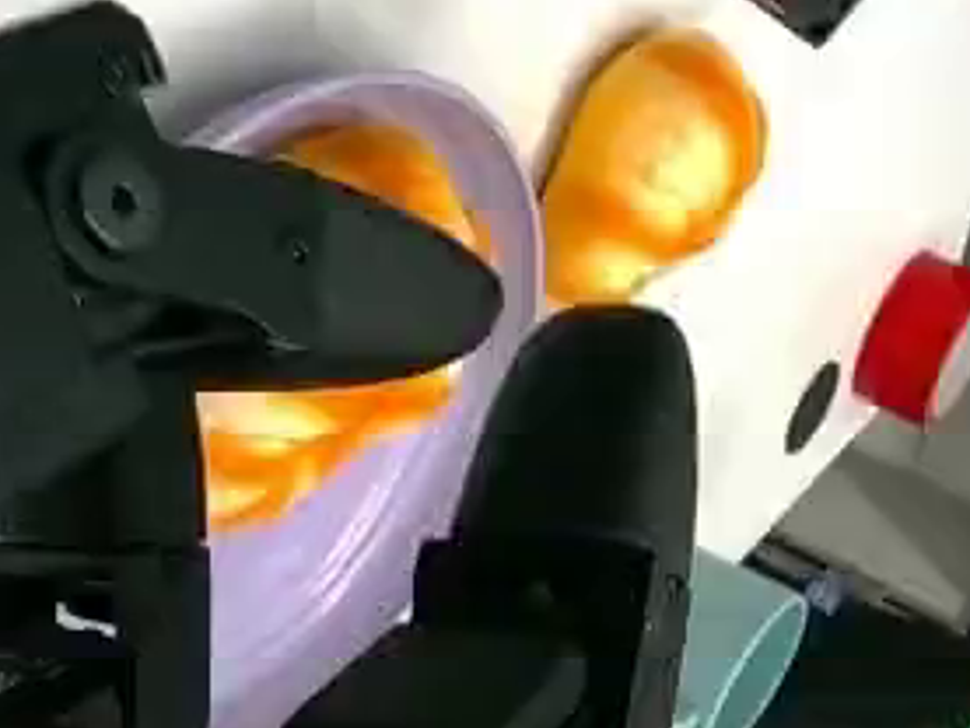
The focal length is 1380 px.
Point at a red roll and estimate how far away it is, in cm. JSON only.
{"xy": [922, 344], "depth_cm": 76.2}
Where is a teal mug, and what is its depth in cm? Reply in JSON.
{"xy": [737, 659], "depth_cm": 52.7}
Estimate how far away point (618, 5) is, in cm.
41.5
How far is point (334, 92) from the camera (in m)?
0.29
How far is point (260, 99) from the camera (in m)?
0.29
